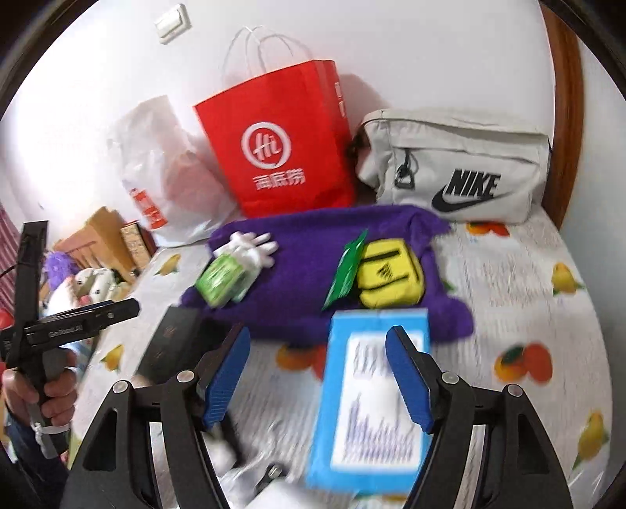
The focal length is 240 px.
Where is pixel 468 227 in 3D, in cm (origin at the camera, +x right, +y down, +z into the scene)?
(24.8, -6.5, 34.1)

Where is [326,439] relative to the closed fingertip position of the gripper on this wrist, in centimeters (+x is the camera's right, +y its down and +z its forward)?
(0.5, 9.3, 1.7)

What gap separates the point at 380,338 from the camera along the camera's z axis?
193 mm

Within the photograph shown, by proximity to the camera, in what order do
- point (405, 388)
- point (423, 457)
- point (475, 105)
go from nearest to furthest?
point (405, 388) < point (423, 457) < point (475, 105)

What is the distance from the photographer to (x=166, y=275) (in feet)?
1.45

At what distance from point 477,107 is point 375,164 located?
0.843 ft

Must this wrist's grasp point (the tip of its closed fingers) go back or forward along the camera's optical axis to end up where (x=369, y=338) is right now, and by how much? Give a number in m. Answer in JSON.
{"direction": "forward", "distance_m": 0.067}

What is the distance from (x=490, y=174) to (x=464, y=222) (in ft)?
0.32

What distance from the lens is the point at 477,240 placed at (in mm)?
317

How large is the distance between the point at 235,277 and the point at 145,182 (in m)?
0.28

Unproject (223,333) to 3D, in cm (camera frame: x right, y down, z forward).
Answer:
(-12.4, 8.8, 29.0)

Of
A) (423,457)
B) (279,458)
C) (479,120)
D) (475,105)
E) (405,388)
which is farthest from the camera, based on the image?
(475,105)

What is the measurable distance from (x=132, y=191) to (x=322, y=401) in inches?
19.95

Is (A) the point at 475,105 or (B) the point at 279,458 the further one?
(A) the point at 475,105

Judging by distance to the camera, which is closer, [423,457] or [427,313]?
[423,457]

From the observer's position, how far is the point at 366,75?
334mm

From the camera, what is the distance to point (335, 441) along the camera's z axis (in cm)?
14.4

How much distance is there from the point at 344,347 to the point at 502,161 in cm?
35.1

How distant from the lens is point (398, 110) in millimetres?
285

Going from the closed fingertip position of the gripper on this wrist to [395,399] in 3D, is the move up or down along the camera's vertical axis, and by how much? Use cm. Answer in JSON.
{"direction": "down", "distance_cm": 6.4}

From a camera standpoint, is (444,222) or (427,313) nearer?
(427,313)

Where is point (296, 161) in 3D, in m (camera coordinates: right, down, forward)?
(-0.035, -0.169, 0.363)

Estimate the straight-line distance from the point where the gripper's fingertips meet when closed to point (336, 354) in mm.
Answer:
77

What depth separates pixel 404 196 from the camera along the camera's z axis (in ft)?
1.15

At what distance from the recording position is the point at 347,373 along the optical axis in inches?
7.08

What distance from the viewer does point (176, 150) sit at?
360 millimetres

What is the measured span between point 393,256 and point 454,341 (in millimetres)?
130
